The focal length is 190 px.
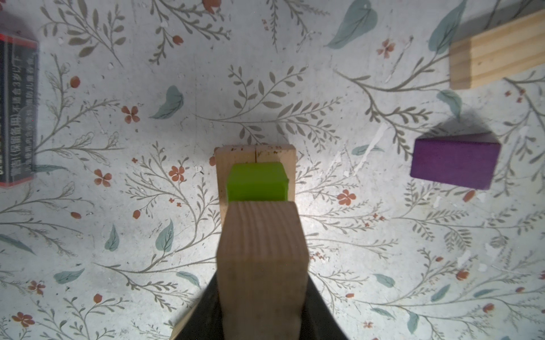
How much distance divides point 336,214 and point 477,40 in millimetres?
135

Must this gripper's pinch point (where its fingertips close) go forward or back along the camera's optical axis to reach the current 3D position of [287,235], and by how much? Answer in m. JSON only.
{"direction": "back", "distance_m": 0.026}

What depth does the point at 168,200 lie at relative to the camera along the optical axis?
0.509ft

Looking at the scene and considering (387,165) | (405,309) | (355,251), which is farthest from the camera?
(405,309)

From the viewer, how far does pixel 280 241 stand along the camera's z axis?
0.066m

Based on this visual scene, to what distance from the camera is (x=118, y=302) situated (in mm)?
185

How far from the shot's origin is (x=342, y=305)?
0.191m

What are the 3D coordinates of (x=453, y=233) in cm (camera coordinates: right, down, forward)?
(16.8, 5.6, 16.9)

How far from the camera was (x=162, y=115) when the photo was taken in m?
0.136

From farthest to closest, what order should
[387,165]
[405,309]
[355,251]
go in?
[405,309]
[355,251]
[387,165]

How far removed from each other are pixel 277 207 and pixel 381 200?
0.120 meters

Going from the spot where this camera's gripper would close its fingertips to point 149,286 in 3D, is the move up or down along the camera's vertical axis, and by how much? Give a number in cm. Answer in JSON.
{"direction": "down", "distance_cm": 5.7}

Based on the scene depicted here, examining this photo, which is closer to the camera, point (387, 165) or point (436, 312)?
point (387, 165)

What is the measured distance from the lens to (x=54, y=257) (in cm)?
16.9

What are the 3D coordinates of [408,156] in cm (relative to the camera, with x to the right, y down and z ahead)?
(11.3, -0.7, 14.8)

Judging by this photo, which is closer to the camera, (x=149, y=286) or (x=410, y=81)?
(x=410, y=81)

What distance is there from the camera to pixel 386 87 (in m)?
0.133

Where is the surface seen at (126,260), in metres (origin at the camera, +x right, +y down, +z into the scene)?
(-0.122, 0.079, 0.171)

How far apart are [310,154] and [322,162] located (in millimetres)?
12

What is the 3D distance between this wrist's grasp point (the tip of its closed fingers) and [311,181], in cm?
8.0

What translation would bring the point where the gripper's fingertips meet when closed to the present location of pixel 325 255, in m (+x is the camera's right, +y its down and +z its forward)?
(0.058, 0.026, 0.079)

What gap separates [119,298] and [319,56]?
0.263 meters

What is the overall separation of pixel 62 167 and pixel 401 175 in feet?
0.866

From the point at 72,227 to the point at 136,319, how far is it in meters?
0.107

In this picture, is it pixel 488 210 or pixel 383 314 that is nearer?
pixel 488 210

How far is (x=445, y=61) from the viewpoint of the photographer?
0.129 meters

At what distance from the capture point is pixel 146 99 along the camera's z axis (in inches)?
5.23
